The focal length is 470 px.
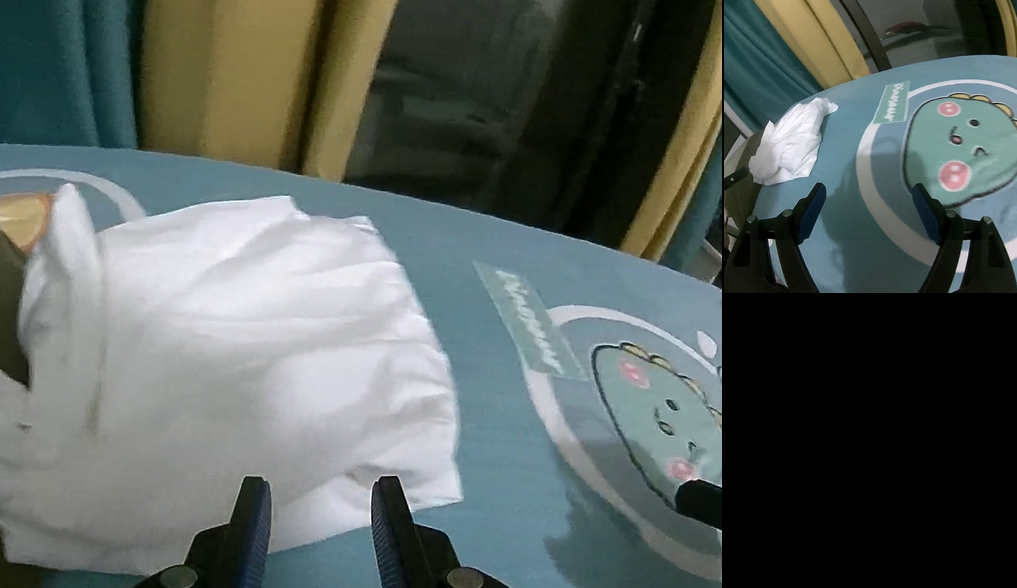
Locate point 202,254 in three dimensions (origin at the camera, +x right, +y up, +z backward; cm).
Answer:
(-7.9, 2.2, -23.0)

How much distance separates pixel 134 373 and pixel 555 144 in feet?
4.276

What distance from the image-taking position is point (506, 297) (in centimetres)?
40.3

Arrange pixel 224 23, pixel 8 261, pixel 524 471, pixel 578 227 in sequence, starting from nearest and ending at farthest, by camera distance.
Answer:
pixel 8 261
pixel 524 471
pixel 224 23
pixel 578 227

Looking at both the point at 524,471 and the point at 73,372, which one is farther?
the point at 524,471

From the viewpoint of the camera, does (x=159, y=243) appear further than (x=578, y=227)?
No

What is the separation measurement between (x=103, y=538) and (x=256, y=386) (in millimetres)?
87

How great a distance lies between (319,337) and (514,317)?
0.218m

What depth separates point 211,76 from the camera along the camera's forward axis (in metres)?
0.434

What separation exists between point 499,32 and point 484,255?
0.986 meters

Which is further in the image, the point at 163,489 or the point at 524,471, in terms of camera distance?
the point at 524,471

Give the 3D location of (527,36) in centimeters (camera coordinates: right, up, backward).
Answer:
(47.2, 73.3, -112.6)

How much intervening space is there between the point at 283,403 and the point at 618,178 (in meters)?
1.200

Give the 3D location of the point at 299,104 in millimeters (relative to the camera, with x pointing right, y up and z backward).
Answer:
(-64, 214, -499)

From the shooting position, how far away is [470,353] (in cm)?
32.5

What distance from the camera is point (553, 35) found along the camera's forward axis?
1.113 meters

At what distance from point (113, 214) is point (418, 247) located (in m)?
0.267

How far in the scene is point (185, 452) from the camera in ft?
0.529

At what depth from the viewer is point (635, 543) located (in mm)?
221

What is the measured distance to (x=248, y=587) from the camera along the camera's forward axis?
0.072 metres

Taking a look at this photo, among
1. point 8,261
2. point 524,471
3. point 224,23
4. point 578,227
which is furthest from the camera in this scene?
point 578,227

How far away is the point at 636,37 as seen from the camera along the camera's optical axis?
926 mm

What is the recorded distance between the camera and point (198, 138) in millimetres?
479
